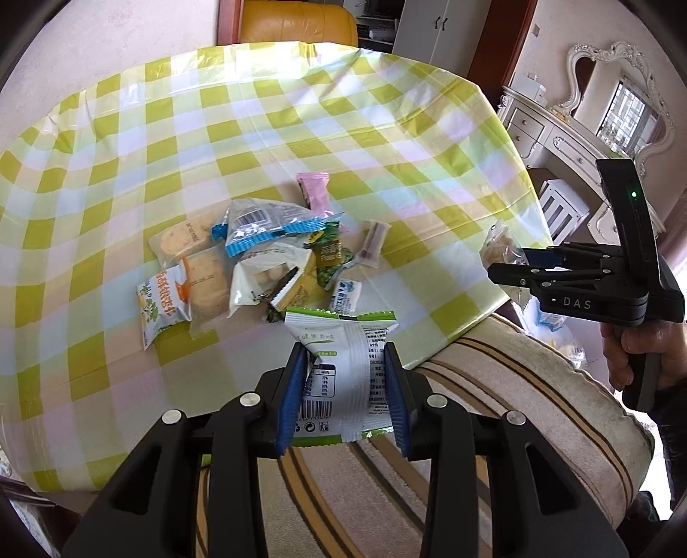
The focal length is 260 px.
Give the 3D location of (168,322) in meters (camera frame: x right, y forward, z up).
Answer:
(-0.135, 0.168, -0.028)

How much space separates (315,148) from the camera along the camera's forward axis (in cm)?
37.3

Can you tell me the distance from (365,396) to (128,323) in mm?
214

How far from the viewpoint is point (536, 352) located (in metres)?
0.188

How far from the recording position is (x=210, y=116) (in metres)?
0.363

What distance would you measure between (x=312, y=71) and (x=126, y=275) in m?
0.560

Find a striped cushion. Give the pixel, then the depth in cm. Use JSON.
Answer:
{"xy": [515, 386], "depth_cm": 15.6}

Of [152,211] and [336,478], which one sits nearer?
[336,478]

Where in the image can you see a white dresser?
(559,137)

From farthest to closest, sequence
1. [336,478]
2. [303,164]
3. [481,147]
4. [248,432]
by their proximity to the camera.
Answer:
[481,147]
[303,164]
[336,478]
[248,432]

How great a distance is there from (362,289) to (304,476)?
16.1 cm

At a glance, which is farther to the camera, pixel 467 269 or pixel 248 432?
pixel 467 269

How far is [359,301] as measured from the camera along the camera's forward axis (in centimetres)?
22.9

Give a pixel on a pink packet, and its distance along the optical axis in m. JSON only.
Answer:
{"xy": [314, 190], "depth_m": 0.267}

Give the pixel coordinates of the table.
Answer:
(127, 150)

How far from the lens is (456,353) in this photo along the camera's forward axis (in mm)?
205

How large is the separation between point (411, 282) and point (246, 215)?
16.1 cm

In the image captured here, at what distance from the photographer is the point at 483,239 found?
1.030 ft

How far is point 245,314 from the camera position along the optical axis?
0.204m

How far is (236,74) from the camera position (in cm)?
37.8

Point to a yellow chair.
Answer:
(296, 22)

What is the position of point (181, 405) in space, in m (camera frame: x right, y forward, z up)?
(-0.119, 0.153, -0.088)
